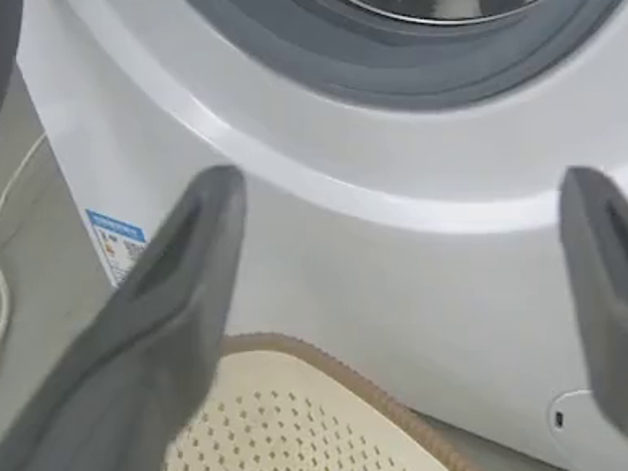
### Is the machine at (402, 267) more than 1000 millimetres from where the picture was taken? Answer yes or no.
No

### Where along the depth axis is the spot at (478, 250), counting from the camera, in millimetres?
Around 491 millimetres

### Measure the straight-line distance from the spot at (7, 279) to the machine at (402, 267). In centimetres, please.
Around 53.7 centimetres

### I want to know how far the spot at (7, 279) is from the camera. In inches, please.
Around 35.7 inches

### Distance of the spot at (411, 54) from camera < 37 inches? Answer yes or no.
Yes

